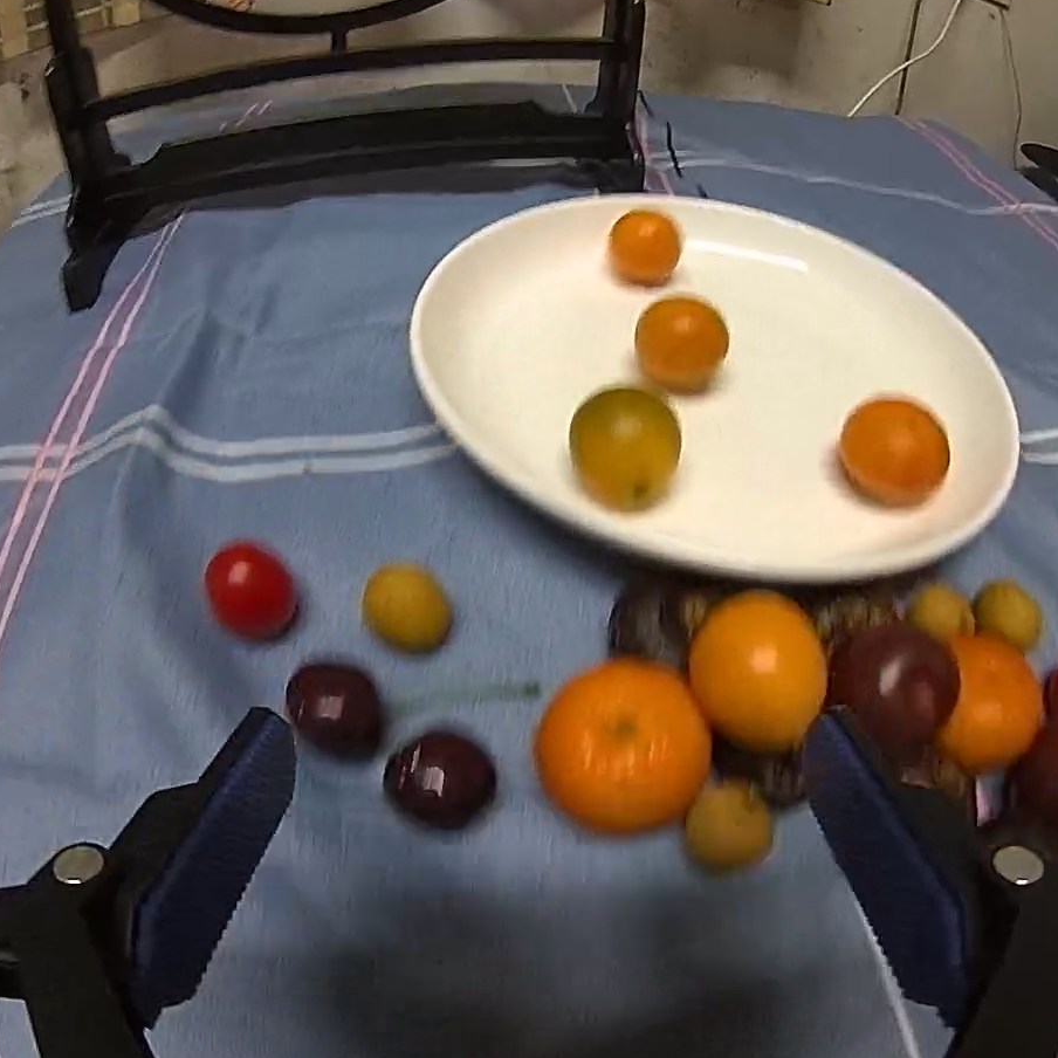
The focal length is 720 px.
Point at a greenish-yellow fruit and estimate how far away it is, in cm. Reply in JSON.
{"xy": [623, 446], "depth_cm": 22.5}
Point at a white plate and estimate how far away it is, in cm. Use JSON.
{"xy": [486, 320], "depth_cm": 30.4}
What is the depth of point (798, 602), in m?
0.218
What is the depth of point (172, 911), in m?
0.066
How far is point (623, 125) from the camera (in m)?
0.394
